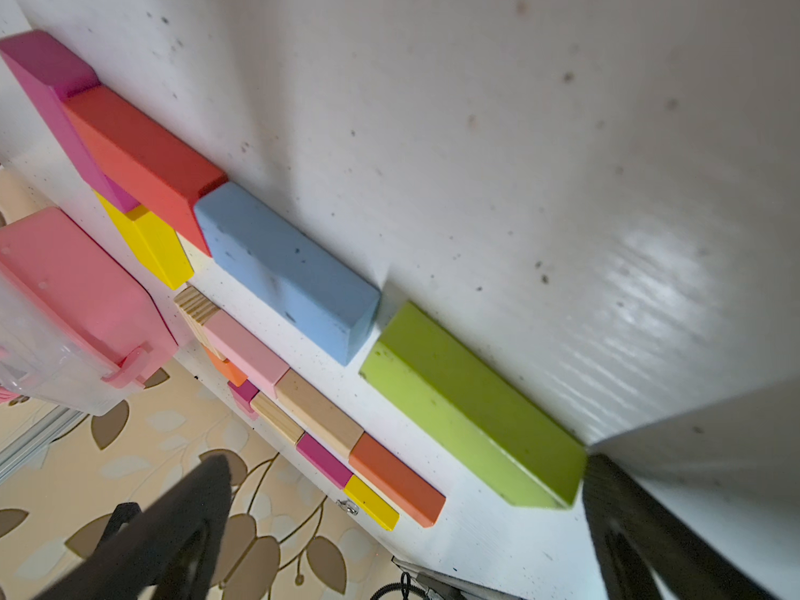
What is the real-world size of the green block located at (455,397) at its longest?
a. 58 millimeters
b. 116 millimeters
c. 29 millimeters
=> a. 58 millimeters
